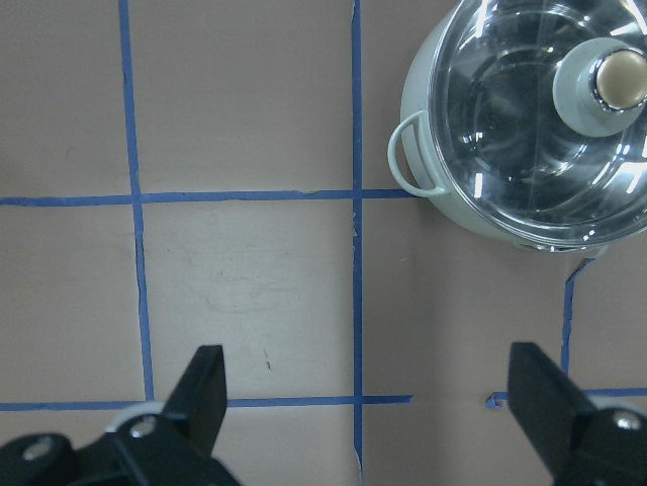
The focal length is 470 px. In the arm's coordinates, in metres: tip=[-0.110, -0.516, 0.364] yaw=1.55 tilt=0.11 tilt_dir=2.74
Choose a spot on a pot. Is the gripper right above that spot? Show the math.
Pot: pixel (522, 131)
Spot straight below the gripper: (337, 241)
Offset right in the image ≈ 0.178 m
Offset up in the image ≈ 0.110 m
Image right, in the arm's axes = (cos(yaw), sin(yaw)) = (cos(1.55), sin(1.55)) = (0.021, 1.000)
Image up, in the arm's axes = (-sin(yaw), cos(yaw)) = (-1.000, 0.021)
Move = offset right · image right + offset up · image up = 0.178 · (0.021, 1.000) + 0.110 · (-1.000, 0.021) = (-0.106, 0.180) m
Target = tip + move = (-0.110, -0.516) + (-0.106, 0.180) = (-0.216, -0.336) m
Length of the move = √((-0.106)² + 0.180²) = 0.209 m
Lined up (within 0.02 m)? 0.209 ≥ 0.02, so no
